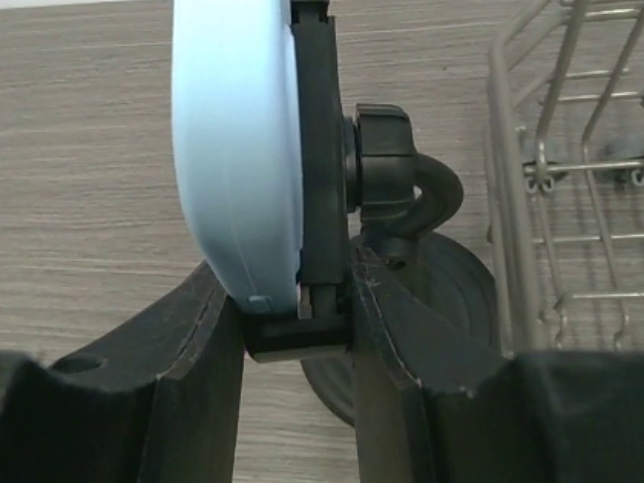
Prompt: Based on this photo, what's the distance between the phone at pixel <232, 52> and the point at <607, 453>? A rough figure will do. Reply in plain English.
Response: The distance is about 5 cm.

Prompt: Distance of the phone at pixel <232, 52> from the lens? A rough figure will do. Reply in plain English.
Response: I'd say 6 cm.

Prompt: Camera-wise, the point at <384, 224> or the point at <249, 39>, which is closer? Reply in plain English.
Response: The point at <249, 39>, by the look of it.

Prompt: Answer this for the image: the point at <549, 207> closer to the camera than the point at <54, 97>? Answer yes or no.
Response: Yes.

